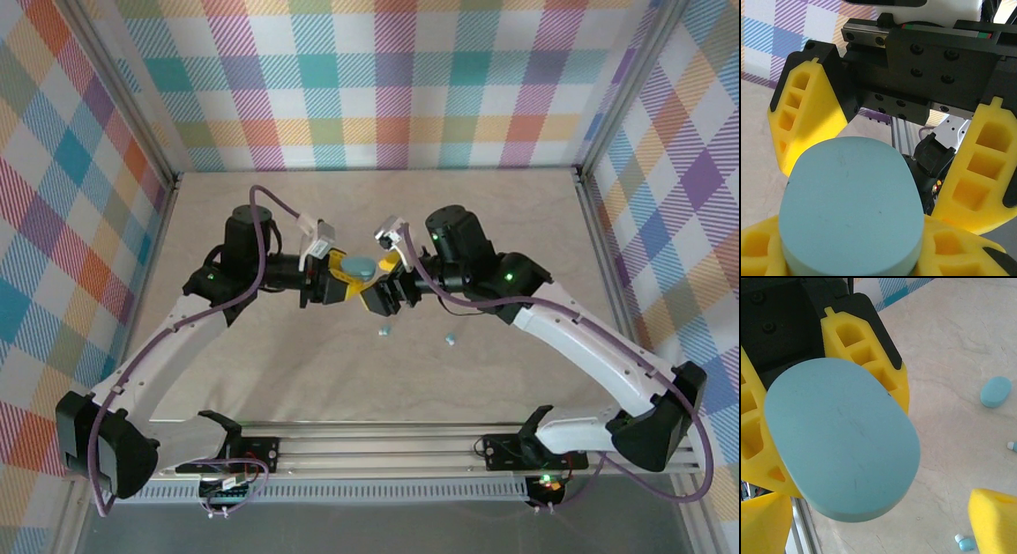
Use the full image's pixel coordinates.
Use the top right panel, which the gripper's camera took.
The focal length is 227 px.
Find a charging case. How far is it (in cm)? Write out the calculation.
Position in the image: (852, 207)
Opposite edges: (781, 206), (921, 206)
Apparent size = 921 - 781 = 140 px
Actual size ~ 4.2 cm
Distance = focal length * actual size / apparent size = 227 * 4.2 / 140 = 6.8 cm
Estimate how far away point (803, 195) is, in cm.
7.0
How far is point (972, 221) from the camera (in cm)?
8.1
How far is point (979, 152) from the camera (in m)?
0.083
